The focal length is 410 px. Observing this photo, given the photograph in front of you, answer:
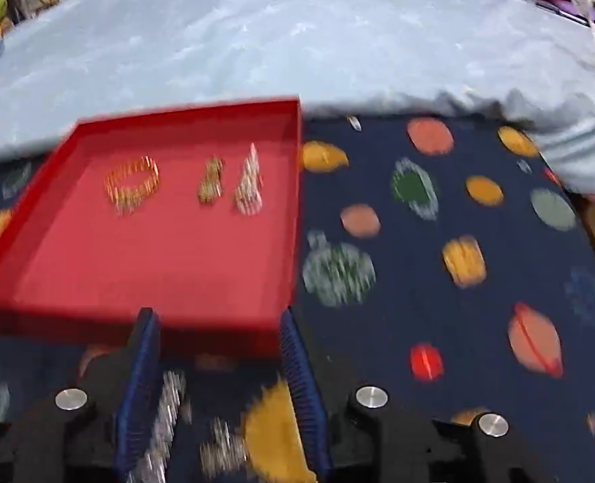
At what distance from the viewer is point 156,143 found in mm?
408

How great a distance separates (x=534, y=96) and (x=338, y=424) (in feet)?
1.528

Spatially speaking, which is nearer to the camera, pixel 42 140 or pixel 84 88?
pixel 42 140

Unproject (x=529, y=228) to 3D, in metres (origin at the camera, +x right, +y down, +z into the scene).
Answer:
(0.200, -0.008, 0.315)

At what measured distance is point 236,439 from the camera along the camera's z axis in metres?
0.222

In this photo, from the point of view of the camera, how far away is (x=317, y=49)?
0.489 metres

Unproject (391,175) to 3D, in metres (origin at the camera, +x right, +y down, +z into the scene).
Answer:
(0.086, -0.058, 0.366)

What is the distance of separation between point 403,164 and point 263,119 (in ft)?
0.461

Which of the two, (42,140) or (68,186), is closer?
(68,186)

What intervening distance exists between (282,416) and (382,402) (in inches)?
6.55

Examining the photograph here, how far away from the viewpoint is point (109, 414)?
72mm

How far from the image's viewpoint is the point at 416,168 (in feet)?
1.213

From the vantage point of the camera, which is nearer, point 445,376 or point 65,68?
point 445,376

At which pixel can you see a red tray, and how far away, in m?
(16, 257), 0.298 m

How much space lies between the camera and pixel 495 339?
25.2 centimetres

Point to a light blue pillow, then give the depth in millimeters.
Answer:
(284, 36), 527 millimeters

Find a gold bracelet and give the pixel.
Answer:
(133,180)

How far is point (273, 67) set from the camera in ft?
1.514

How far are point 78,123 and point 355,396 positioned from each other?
16.65 inches

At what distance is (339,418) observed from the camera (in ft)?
0.257
